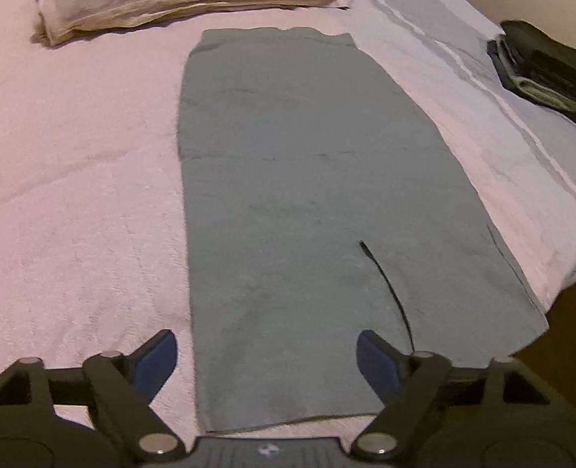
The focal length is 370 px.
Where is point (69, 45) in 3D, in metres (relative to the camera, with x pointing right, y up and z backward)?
(-0.429, 0.388, -0.593)

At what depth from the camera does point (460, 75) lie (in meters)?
0.766

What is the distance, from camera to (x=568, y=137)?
2.423 feet

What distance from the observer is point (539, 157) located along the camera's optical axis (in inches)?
25.38

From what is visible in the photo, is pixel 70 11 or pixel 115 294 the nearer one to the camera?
pixel 115 294

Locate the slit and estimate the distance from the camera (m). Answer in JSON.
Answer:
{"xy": [396, 299], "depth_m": 0.385}

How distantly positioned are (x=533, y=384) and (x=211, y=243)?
0.343 m

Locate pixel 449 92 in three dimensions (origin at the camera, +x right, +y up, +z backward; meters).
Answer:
(0.340, 0.300, -0.702)

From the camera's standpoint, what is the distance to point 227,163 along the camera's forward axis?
455 mm

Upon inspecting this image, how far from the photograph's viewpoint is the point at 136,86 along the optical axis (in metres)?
0.538

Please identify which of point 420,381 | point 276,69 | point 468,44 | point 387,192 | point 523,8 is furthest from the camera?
point 523,8

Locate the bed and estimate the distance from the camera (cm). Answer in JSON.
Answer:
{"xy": [53, 169], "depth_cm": 42.4}

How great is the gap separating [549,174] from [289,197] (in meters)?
0.562

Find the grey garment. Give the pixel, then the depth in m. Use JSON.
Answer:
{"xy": [307, 209], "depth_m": 0.432}

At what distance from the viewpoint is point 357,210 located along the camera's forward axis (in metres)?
0.443

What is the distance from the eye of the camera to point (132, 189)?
1.380 ft

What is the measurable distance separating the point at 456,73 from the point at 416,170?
446 millimetres

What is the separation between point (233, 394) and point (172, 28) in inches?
27.18

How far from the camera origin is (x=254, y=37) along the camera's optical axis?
662mm

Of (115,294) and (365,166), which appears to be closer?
(115,294)
